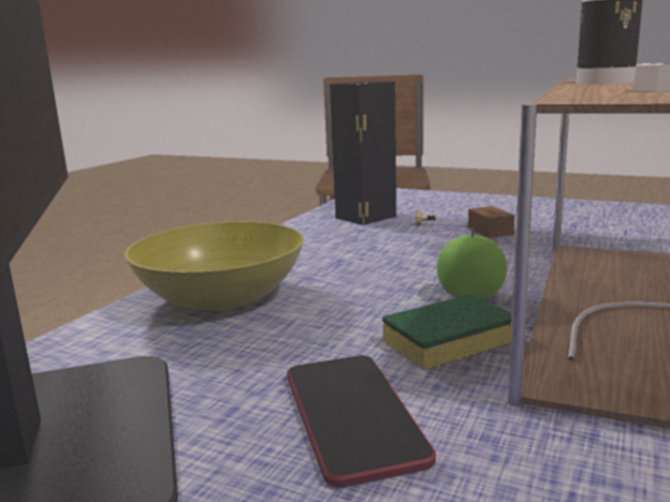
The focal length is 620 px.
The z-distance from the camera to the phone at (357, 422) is 438 millimetres.
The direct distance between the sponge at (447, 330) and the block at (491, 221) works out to 383 millimetres.
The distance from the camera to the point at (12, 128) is 434 millimetres.
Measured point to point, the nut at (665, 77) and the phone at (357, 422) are 344 millimetres apart.
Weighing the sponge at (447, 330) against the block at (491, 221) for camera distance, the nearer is the sponge.
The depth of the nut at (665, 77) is 460 millimetres.
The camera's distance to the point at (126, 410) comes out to 464 millimetres.
